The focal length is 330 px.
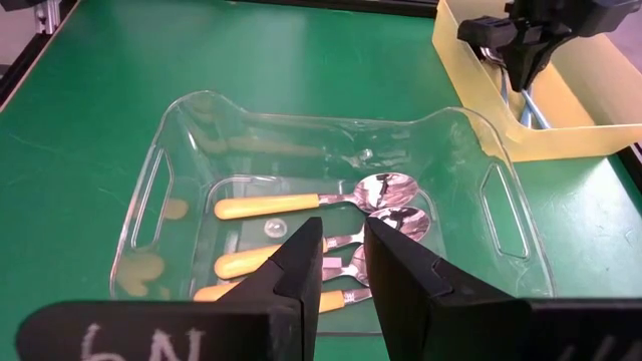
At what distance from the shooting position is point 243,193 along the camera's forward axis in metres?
0.322

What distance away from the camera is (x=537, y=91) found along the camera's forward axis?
44.8cm

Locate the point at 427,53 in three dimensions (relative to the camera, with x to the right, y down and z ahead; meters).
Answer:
(0.157, -0.181, 0.472)

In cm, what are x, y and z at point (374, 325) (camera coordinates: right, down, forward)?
(4.5, 12.0, 26.6)

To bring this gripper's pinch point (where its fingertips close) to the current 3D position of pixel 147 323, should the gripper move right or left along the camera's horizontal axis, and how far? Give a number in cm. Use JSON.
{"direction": "left", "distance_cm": 2.8}

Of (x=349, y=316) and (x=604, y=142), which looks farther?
(x=604, y=142)

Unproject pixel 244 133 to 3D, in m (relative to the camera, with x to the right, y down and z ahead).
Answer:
(-0.067, -0.040, 0.294)

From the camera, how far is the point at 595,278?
30.9cm

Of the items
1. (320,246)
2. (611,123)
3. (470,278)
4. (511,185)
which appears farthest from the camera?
(611,123)

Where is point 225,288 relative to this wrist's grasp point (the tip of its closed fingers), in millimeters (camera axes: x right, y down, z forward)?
(-87, 71, 156)

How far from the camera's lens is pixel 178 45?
0.433 m

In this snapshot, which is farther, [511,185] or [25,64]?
[25,64]

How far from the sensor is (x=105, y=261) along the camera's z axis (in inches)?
10.92

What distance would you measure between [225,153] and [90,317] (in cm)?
28.9

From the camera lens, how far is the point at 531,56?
39.3 centimetres

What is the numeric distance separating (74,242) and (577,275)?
46.2cm

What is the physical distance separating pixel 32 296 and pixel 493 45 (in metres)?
0.489

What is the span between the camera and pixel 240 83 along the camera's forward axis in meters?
0.405

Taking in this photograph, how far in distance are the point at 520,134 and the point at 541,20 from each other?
0.440 feet

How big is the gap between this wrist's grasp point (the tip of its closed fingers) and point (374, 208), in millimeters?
199

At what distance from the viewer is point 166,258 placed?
0.813 ft

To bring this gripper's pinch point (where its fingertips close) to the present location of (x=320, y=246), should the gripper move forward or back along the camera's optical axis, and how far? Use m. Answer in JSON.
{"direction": "back", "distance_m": 0.020}

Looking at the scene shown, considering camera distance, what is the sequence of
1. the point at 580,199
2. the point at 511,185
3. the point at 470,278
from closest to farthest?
the point at 470,278 → the point at 511,185 → the point at 580,199

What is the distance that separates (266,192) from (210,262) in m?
0.084

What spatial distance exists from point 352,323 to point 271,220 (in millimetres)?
115

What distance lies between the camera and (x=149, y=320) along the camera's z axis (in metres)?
0.034

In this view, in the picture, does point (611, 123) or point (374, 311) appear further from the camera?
point (611, 123)
